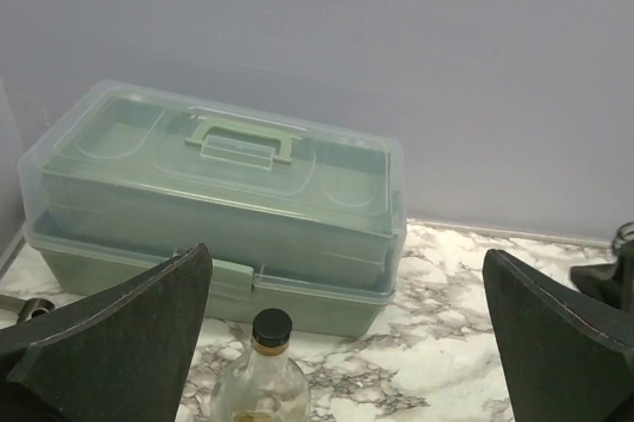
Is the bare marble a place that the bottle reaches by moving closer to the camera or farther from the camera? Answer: farther
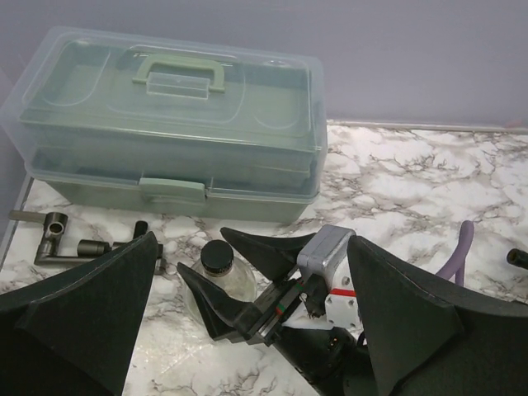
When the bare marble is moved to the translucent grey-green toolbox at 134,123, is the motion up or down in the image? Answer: up
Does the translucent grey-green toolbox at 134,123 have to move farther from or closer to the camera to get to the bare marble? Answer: farther
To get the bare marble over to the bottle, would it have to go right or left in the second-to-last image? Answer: left
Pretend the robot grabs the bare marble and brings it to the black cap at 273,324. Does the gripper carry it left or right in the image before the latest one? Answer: left
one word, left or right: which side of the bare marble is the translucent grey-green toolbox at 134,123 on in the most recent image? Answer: left
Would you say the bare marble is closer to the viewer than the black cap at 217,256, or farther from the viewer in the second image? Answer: farther
